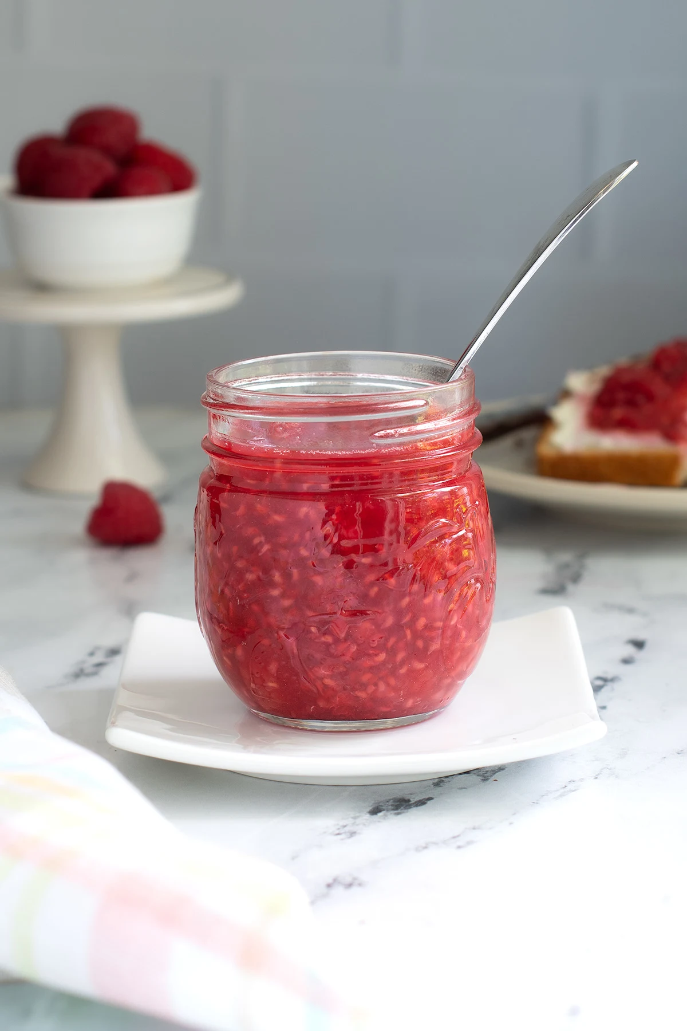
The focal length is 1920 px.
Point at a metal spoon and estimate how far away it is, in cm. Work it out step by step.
Location: (543, 254)
Edges: (448, 380), (627, 161)
Size in the image = √((627 − 448)² + (380 − 161)²) = 283 px
Real size ≈ 7.6 cm
Distance = focal length × real size ÷ size in the image = 1920 × 7.6 ÷ 283 = 51.6 cm
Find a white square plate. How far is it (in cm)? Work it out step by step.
Location: (455, 739)
Edges: (109, 719), (595, 706)
Size in the image = √((595 − 109)² + (719 − 706)²) = 486 px
Real size ≈ 13.2 cm
Distance = focal length × real size ÷ size in the image = 1920 × 13.2 ÷ 486 = 52.1 cm
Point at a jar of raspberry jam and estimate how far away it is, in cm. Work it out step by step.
Location: (344, 536)
Edges: (335, 354), (353, 728)
Size in the image = √((353 − 335)² + (728 − 354)²) = 374 px
Real size ≈ 9.9 cm
Distance = focal length × real size ÷ size in the image = 1920 × 9.9 ÷ 374 = 50.8 cm
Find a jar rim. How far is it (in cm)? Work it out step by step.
Location: (338, 386)
Edges: (206, 388), (472, 386)
Size in the image = √((472 − 206)² + (388 − 386)²) = 266 px
Real size ≈ 7.4 cm
Distance = focal length × real size ÷ size in the image = 1920 × 7.4 ÷ 266 = 53.4 cm
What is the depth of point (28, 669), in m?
0.617
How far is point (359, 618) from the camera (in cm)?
49.8
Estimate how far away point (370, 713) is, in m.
0.509
